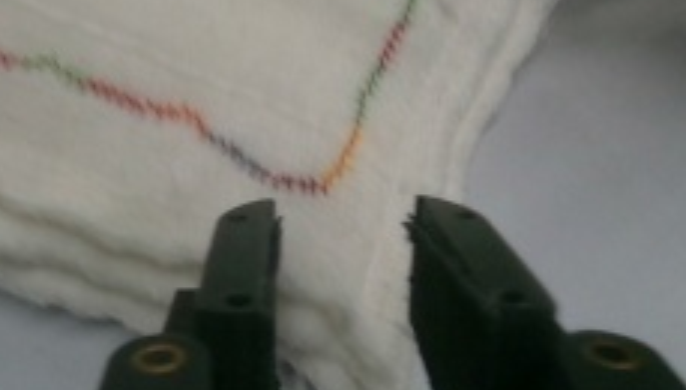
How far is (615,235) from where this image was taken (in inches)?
7.27

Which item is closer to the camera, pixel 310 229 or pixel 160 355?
pixel 160 355

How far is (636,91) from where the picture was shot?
213 millimetres

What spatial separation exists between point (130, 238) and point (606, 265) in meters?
0.13

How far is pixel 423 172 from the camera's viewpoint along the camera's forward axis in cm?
16.4

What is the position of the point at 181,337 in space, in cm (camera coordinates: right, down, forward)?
(-1.8, 1.6, 7.0)

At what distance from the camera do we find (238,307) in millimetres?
75

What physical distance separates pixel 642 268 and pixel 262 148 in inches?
4.40

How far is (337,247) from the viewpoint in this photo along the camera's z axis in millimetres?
132

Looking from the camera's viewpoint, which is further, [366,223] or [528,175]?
[528,175]

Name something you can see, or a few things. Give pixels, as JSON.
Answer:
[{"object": "cloth", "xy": [139, 22]}]

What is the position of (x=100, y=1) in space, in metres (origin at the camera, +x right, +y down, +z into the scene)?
(-0.051, -0.041, 0.133)

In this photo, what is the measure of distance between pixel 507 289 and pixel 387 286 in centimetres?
6.0

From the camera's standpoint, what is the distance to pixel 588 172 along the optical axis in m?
0.19

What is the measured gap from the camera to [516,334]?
2.88 inches

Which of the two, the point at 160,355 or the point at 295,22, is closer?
the point at 160,355

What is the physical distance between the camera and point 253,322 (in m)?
0.07

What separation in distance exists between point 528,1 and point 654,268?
0.09 m
